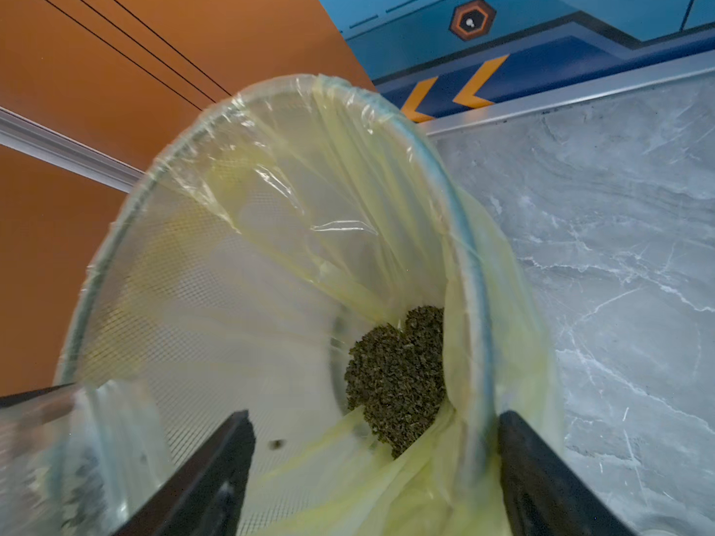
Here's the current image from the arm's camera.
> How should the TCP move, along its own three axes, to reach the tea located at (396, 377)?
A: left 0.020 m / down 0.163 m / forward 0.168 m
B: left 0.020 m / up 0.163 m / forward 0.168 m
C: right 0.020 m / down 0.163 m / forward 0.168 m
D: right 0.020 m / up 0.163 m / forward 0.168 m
C
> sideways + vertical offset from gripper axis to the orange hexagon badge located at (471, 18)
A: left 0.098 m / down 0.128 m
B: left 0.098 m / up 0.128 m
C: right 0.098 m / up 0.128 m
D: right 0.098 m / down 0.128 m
C
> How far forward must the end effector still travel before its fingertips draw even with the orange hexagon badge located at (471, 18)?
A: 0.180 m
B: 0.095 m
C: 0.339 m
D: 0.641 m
C
